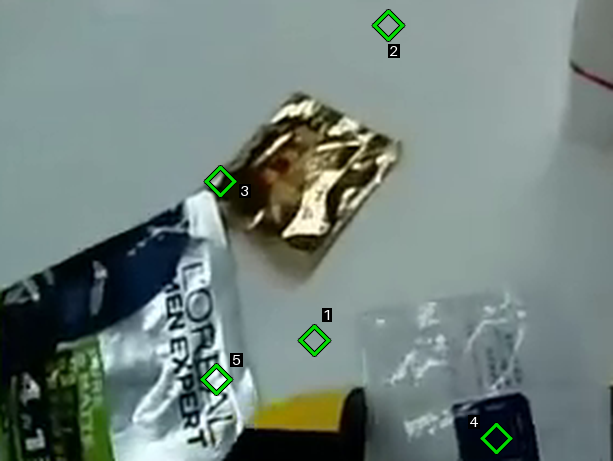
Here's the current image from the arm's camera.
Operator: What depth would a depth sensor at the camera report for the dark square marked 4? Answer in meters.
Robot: 0.111
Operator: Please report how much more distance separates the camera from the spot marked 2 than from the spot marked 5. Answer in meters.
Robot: 0.058
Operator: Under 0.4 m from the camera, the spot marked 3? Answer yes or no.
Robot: Yes
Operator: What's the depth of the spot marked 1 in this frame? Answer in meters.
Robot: 0.145
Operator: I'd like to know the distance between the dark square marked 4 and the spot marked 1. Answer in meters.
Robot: 0.063
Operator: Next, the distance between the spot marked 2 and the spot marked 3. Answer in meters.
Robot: 0.109
